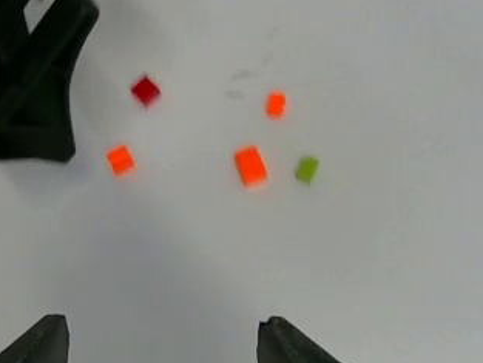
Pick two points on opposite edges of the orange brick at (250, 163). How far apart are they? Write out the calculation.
True span ≈ 2.7 cm
Opposite edges: (245, 148), (257, 184)
Span in the image = √((257 - 245)² + (184 - 148)²) = 38 px
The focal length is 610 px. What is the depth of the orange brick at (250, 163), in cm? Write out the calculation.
Depth = focal length · true span / span in the image = 610 · 2.7 / 38 = 43.3 cm
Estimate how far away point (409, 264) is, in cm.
38.6
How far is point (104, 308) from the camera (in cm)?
40.9
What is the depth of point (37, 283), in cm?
42.1
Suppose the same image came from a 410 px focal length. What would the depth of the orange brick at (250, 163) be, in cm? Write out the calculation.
Depth = focal length · true span / span in the image = 410 · 2.7 / 38 = 29.1 cm
